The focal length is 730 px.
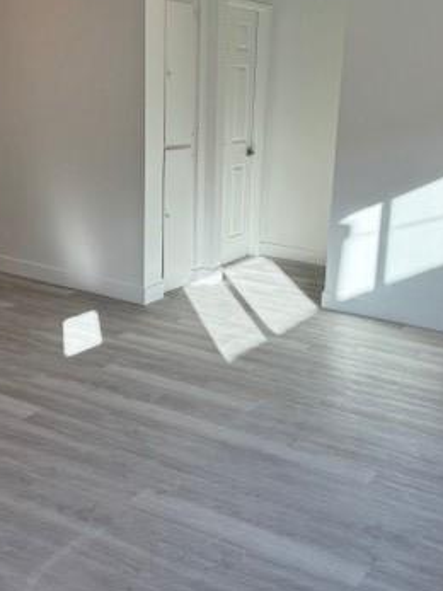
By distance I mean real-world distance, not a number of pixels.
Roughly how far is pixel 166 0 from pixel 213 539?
11.7 ft

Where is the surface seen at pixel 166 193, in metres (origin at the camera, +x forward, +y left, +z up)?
(5.16, 0.39, 0.72)

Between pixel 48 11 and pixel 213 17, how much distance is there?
115 cm

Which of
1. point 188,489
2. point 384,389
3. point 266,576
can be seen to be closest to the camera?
point 266,576

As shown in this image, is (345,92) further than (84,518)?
Yes

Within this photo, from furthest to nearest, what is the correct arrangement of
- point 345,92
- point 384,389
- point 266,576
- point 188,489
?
point 345,92 > point 384,389 > point 188,489 > point 266,576

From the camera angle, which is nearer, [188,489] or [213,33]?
[188,489]

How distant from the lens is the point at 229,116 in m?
5.92

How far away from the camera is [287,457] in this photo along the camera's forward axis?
323cm

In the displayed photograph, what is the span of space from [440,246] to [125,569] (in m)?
3.07

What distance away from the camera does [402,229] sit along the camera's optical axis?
4.81 m

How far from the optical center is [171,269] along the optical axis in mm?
5414

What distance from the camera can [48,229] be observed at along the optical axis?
5.49 metres

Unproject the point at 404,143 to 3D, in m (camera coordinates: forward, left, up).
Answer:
(4.67, -1.19, 0.98)

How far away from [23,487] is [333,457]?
4.32 feet

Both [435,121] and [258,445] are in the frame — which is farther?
[435,121]

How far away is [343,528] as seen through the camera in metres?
2.74

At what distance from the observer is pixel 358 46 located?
15.3 ft

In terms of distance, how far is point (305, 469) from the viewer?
10.3 ft

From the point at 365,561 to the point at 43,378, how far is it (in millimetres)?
2039

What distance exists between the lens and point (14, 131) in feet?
17.9

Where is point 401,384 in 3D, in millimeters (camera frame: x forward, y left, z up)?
(4026, -995, -489)

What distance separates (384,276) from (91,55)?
2494 millimetres
